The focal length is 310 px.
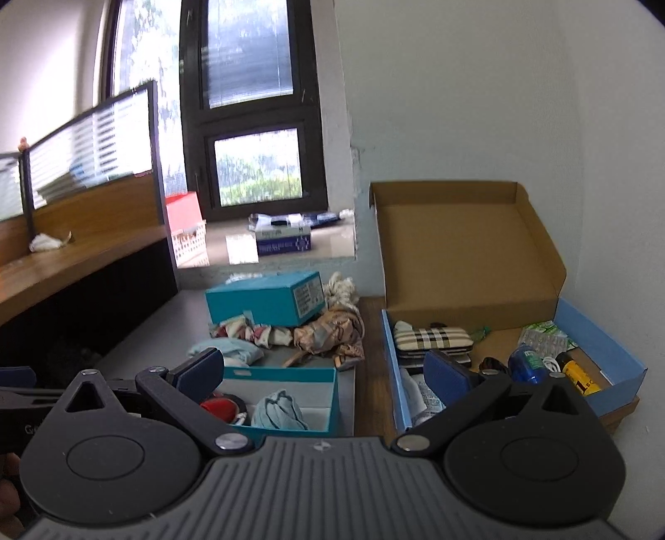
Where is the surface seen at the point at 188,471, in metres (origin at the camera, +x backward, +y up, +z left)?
(-0.044, -0.035, 0.024)

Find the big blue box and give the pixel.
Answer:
(599, 345)

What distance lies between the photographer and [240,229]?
1.154m

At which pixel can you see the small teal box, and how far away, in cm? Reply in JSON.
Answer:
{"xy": [318, 376], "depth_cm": 28.6}

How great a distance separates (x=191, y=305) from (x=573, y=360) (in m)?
0.673

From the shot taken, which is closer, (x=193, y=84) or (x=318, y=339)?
(x=318, y=339)

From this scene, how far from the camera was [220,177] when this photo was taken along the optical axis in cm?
151.9

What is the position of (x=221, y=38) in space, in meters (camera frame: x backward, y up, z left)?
(-1.237, 1.289, 0.551)

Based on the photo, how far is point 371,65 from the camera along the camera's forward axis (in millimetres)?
509

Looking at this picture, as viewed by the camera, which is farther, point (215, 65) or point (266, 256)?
point (215, 65)

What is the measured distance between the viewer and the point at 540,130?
1.633ft

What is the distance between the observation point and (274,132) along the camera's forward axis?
4.635 ft

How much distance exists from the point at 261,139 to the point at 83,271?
4.125ft

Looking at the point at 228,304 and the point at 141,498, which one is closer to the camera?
the point at 141,498

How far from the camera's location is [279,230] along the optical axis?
0.693 m

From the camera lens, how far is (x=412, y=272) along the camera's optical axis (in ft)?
1.619

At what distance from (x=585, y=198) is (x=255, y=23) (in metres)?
1.660

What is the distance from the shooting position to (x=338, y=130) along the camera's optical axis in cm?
130.7

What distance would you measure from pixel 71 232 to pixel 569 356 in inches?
44.10
